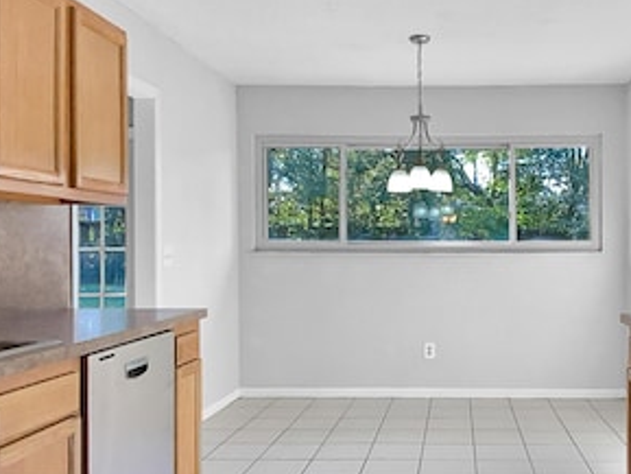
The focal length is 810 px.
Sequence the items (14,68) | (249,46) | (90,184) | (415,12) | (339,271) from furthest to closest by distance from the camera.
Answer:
(339,271) > (249,46) > (415,12) > (90,184) > (14,68)

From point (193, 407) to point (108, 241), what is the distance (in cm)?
251

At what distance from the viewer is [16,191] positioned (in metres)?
2.83

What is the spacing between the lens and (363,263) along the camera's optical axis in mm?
6370

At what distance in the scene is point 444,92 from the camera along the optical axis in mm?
6345

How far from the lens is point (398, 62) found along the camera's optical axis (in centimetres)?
558

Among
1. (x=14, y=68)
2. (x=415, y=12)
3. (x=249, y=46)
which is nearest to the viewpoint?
(x=14, y=68)

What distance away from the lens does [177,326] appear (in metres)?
3.25

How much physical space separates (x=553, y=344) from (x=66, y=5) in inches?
173

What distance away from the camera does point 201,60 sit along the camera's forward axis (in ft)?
18.9

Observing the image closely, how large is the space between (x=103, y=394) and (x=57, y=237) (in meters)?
1.35

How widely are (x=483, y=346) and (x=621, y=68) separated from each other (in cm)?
229

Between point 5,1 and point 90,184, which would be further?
point 90,184

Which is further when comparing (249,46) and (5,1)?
(249,46)

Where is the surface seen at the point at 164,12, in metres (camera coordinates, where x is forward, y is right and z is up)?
(4.67, -0.80, 1.22)

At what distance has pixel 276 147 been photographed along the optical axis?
6585 millimetres

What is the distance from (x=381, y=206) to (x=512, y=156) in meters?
1.11

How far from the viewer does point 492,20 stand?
458 centimetres

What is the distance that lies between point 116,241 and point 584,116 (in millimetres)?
3587

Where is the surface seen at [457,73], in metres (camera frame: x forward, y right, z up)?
(5.85, 1.04, 1.17)

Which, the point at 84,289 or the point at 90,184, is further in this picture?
the point at 84,289

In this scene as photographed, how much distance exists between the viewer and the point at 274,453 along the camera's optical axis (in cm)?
455

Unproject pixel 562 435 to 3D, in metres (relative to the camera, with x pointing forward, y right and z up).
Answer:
(4.76, 1.52, -1.23)
